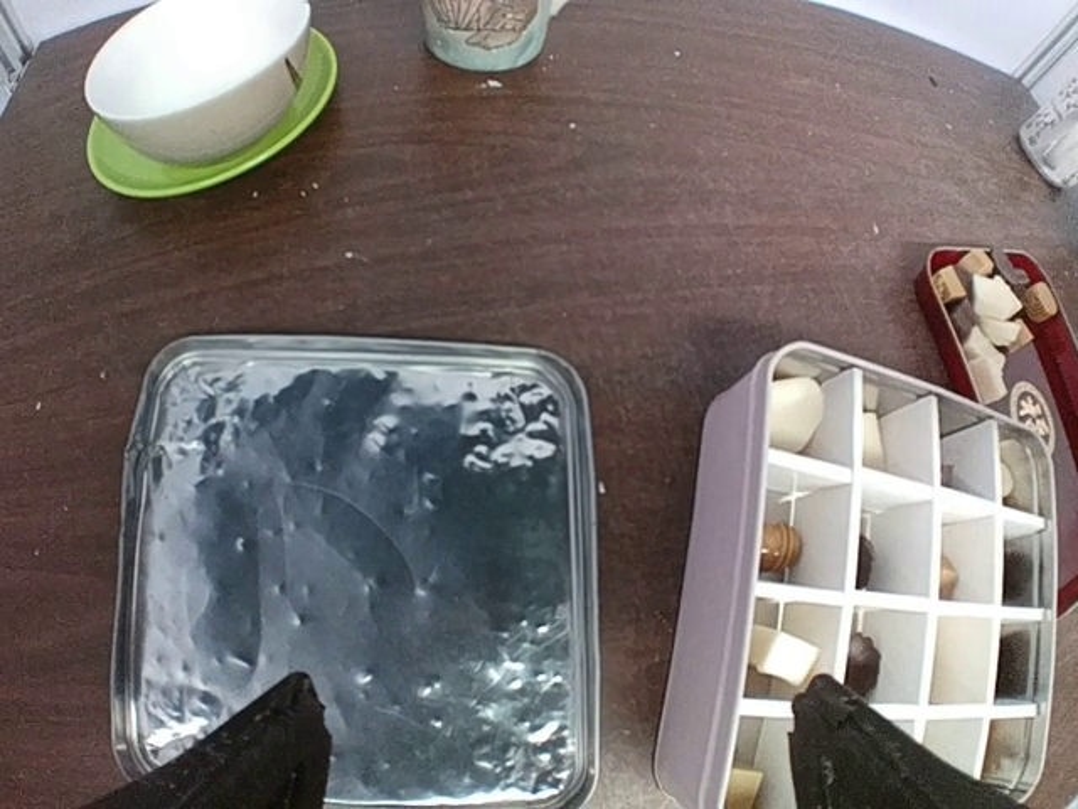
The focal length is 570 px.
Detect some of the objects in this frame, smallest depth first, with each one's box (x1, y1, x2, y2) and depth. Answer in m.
white chocolate piece: [750, 625, 820, 688]; 0.178 m
brown chocolate piece: [844, 632, 881, 698]; 0.194 m
brown chocolate piece: [856, 534, 874, 590]; 0.206 m
clear glass: [113, 337, 598, 807]; 0.208 m
brown chocolate piece: [760, 524, 802, 573]; 0.209 m
green plate: [86, 29, 339, 199]; 0.217 m
white chocolate piece: [768, 378, 824, 452]; 0.219 m
white chocolate piece: [862, 383, 879, 413]; 0.221 m
white bowl: [84, 0, 310, 163]; 0.226 m
white chocolate piece: [862, 413, 886, 470]; 0.230 m
white chocolate piece: [967, 357, 1007, 404]; 0.258 m
light blue mug: [423, 0, 563, 72]; 0.265 m
white chocolate piece: [979, 317, 1024, 347]; 0.270 m
brown chocolate piece: [931, 266, 967, 305]; 0.274 m
white chocolate piece: [962, 325, 1006, 369]; 0.274 m
white chocolate piece: [974, 275, 1022, 320]; 0.275 m
white chocolate piece: [957, 249, 994, 276]; 0.287 m

